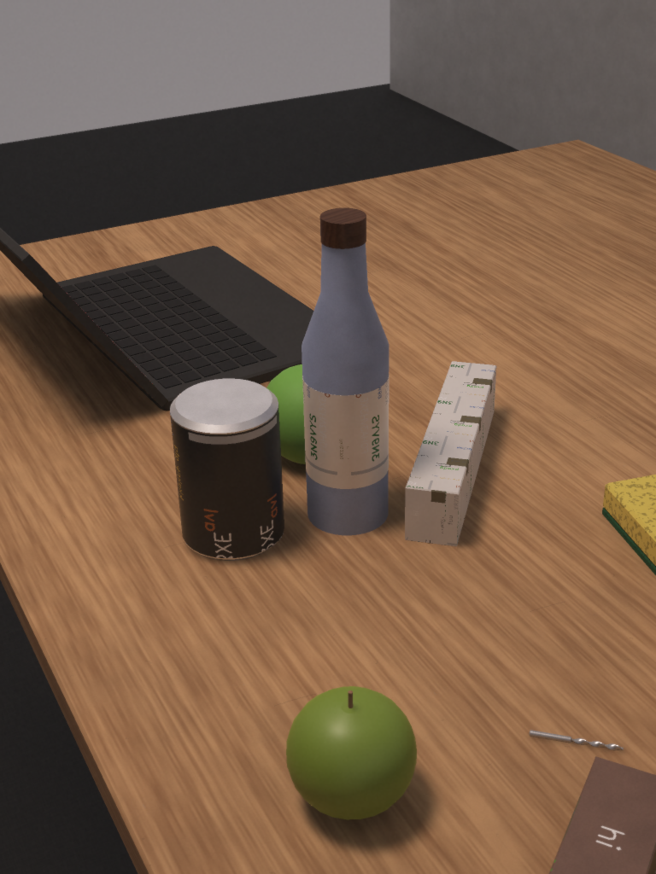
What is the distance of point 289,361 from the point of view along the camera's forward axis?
1088mm

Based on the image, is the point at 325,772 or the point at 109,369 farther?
the point at 109,369

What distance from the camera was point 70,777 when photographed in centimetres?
189.6

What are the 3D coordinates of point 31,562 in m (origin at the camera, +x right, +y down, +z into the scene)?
(-0.209, 0.089, 0.850)

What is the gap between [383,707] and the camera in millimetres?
631

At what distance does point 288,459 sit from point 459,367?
16.3cm

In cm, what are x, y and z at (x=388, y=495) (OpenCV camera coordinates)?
(4.4, 4.3, 88.7)

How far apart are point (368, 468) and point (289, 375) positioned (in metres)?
0.122

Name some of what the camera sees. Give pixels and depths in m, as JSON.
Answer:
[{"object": "laptop", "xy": [178, 318], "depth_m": 1.170}, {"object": "can", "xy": [228, 468], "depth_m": 0.804}]

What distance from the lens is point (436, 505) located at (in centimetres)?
84.2

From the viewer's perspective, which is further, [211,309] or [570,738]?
[211,309]

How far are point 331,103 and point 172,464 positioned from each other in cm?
459.1

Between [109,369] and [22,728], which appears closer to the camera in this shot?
[109,369]

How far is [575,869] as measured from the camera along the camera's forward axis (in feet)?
1.857

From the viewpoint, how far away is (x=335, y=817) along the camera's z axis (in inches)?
24.74

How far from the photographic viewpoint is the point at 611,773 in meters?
0.617

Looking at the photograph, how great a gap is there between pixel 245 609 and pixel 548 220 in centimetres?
78.5

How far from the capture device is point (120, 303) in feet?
3.952
